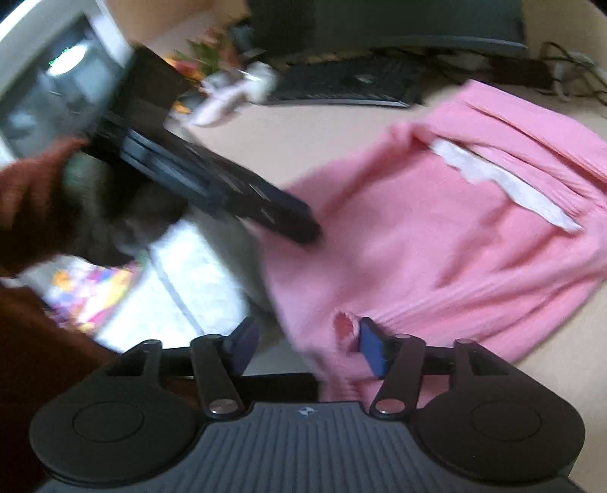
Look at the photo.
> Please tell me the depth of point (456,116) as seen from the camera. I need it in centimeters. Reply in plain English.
Looks like 24.1 centimetres.
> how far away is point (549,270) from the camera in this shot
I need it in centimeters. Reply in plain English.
12.0 centimetres from the camera.
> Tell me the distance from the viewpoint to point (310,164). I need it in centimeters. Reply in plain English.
Somewhere near 35.3 centimetres.
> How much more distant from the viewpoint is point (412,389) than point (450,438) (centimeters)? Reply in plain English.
That's about 2.1 centimetres.
